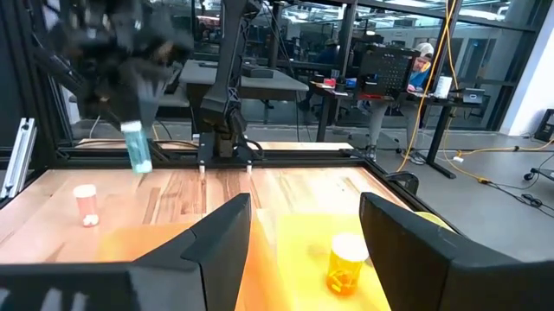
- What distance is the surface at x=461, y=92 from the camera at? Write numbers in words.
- Two hundred eighty-one centimetres
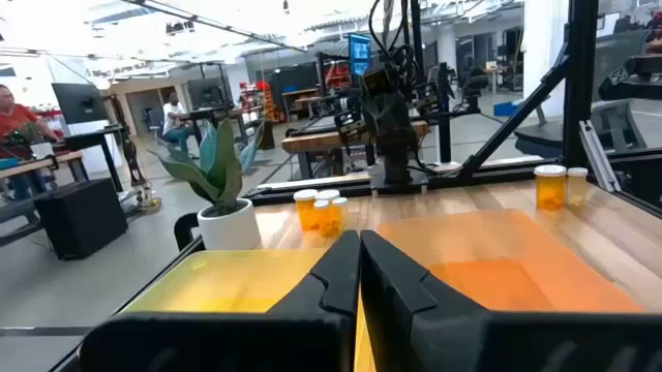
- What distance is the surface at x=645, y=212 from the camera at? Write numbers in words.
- Fifty-one centimetres
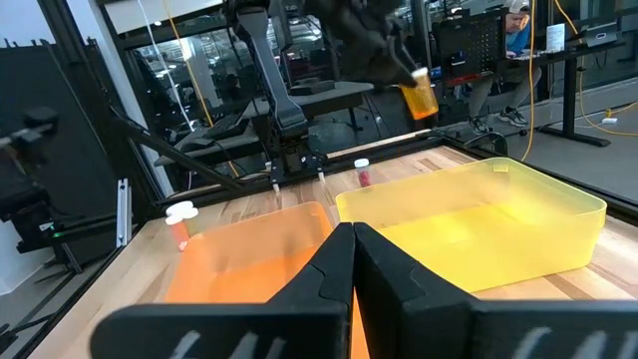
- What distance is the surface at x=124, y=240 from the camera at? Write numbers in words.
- Sixty-three centimetres
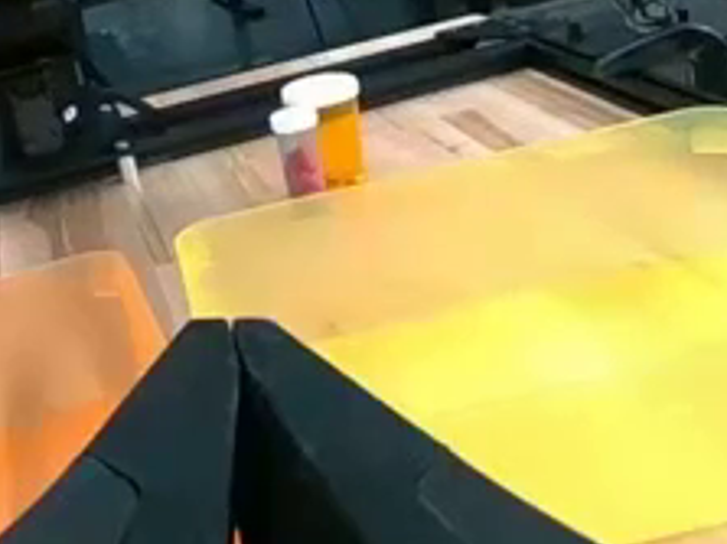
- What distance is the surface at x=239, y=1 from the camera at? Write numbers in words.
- Three hundred ninety-seven centimetres
